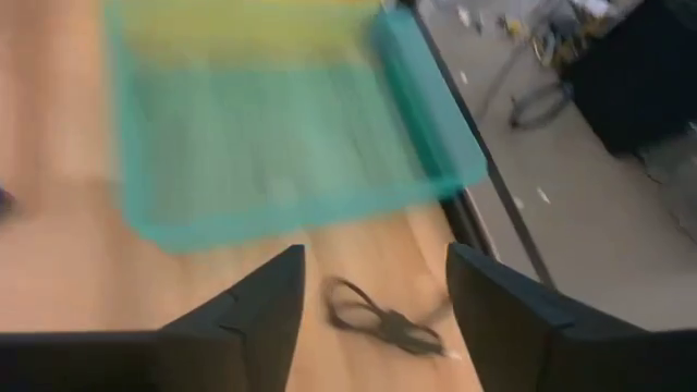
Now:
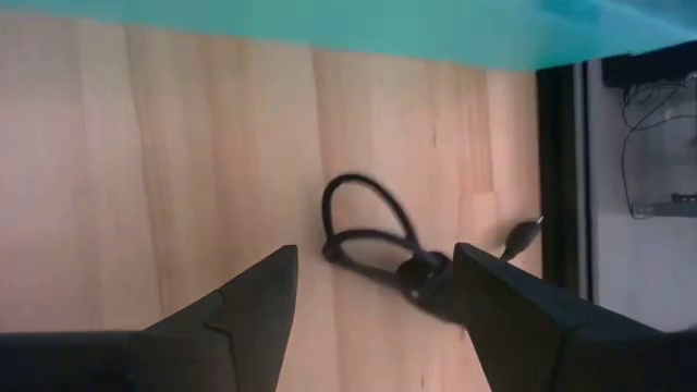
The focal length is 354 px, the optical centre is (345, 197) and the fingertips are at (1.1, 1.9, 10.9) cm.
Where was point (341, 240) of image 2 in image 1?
[337, 313]
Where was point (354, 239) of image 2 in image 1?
[342, 310]
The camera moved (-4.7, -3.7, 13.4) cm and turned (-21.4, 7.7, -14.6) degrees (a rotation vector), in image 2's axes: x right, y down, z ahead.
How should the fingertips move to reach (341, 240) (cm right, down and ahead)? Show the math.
In image 1: (337, 313)
Lens distortion: small
Corrected for the turn = (337, 313) rotated by (21.4, -7.7, 14.6) degrees = (279, 167)
Parallax in y = 167 − 240 = -73 px
Pixels from centre = 167 − 197 = -30 px
Depth = (focal length × move down − pixels from centre × move ahead) / parallax = (354 × (-3.7) − (-30) × 13.4) / (-73) = (-1309.8 − (-402)) / (-73) = -907.8 / (-73) = 12.4 cm
Right of the camera = (x − centre x) × depth / focal length = (341 − 345) × 12.4 / 354 = -0.1 cm
Down from the camera = (y − centre y) × depth / focal length = (240 − 197) × 12.4 / 354 = 1.5 cm
From the fingertips = (right, down, depth) − fingertips = (-0.1, 1.5, 12.4) − (1.1, 1.9, 10.9) = (-1.2, -0.4, 1.5) cm
If I closed now, would that point be between the fingertips? no
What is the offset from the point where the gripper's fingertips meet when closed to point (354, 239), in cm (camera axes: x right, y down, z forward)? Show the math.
In image 1: (342, 310)
Lens distortion: small
Corrected for the turn = (342, 310) rotated by (21.4, -7.7, 14.6) degrees = (284, 166)
Parallax in y = 166 − 239 = -73 px
Pixels from centre = 166 − 197 = -31 px
Depth = (focal length × move down − pixels from centre × move ahead) / parallax = (354 × (-3.7) − (-31) × 13.4) / (-73) = (-1309.8 − (-415.4)) / (-73) = -894.4 / (-73) = 12.3 cm
Right of the camera = (x − centre x) × depth / focal length = (354 − 345) × 12.3 / 354 = 0.3 cm
Down from the camera = (y − centre y) × depth / focal length = (239 − 197) × 12.3 / 354 = 1.5 cm
From the fingertips = (right, down, depth) − fingertips = (0.3, 1.5, 12.3) − (1.1, 1.9, 10.9) = (-0.8, -0.4, 1.4) cm
If I closed now, would that point be between the fingertips? maybe
